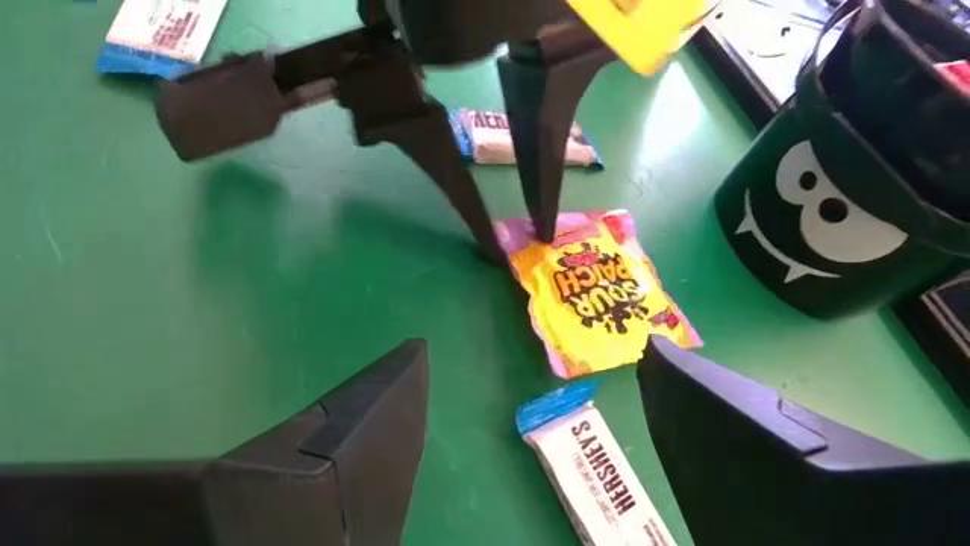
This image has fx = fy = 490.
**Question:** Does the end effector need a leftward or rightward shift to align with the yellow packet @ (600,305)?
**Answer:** The yellow packet @ (600,305)? right.

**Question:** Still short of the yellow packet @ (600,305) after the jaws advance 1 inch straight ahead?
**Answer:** Yep.

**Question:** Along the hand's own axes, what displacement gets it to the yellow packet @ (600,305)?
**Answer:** The gripper should go 32 mm right, 25 mm down and 82 mm forward.

